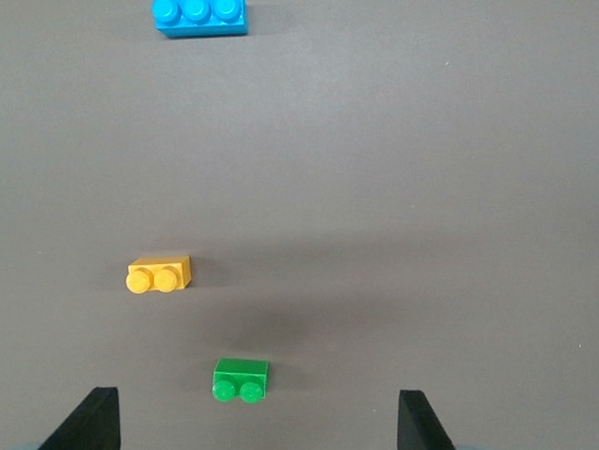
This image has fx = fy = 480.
pixel (379, 358) z-depth ... 59.5cm.
point-to-point distance pixel (421, 366)–pixel (379, 358) ... 5.3cm.
pixel (176, 390) camera range ... 60.3cm.
depth at pixel (434, 369) ... 59.7cm.
range to pixel (421, 366) ... 59.6cm.
3D dist pixel (521, 313) to pixel (554, 339) ... 5.5cm.
est. distance pixel (416, 374) to pixel (434, 369) ... 2.4cm.
